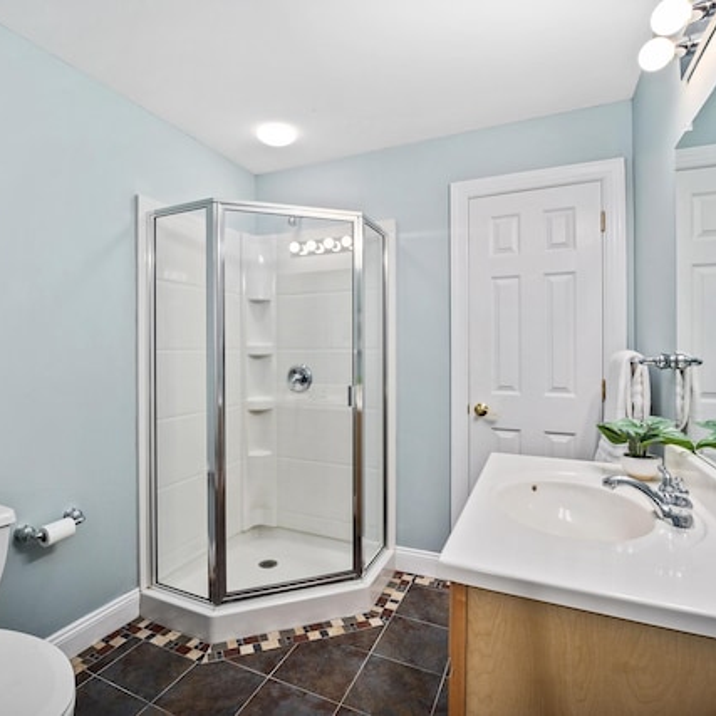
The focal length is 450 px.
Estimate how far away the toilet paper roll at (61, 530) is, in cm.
161.9
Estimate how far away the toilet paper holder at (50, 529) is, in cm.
158.7
